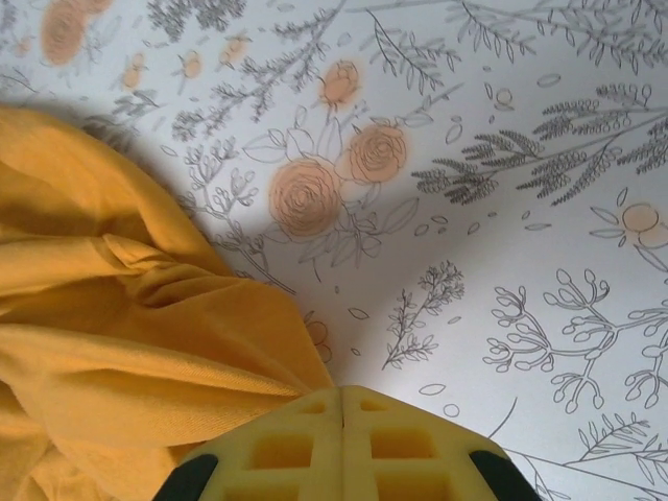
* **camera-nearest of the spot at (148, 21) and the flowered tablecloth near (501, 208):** the flowered tablecloth near (501, 208)
